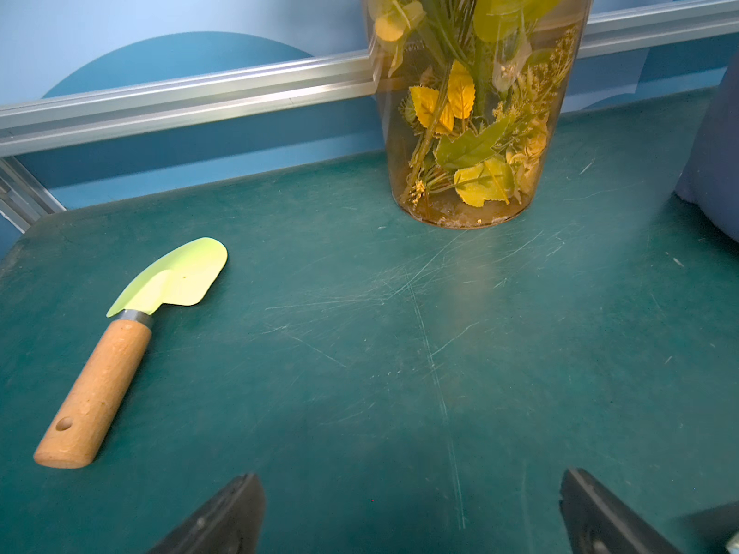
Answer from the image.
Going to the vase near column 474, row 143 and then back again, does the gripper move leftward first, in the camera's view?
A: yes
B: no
B
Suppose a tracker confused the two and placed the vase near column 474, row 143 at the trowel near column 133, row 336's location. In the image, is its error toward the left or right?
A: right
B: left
B
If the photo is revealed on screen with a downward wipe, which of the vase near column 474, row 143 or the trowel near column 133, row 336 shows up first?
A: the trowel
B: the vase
B
